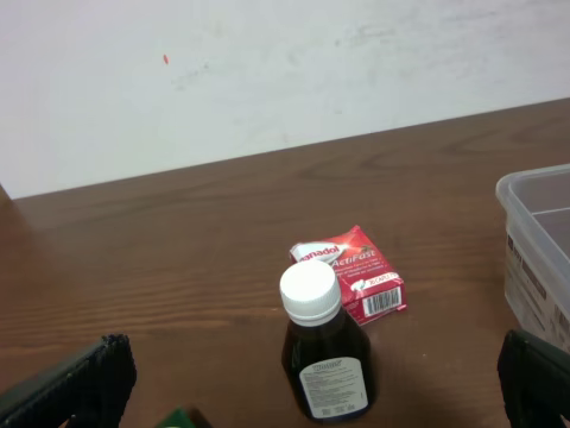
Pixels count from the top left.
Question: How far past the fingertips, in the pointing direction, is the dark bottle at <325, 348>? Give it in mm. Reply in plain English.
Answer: That'd be 83 mm.

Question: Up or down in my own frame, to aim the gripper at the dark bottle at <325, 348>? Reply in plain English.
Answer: In gripper coordinates, pointing straight at the dark bottle at <325, 348> requires the gripper to move down.

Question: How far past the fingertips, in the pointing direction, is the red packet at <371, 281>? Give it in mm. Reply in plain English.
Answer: That'd be 173 mm.

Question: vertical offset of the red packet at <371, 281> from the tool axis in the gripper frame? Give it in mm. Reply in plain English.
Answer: In the gripper's frame, the vertical correction needed to align with the red packet at <371, 281> is 103 mm down.

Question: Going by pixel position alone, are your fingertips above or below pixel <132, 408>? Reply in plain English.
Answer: In the photo, the fingertips are above pixel <132, 408>.

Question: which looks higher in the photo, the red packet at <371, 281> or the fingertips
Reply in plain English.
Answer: The red packet at <371, 281> is higher in the photo.

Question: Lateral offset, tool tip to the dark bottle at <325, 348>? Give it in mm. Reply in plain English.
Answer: Should be 11 mm to the right.

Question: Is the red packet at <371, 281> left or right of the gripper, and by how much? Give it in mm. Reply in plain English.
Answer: Roughly 50 mm to the right for the red packet at <371, 281>.

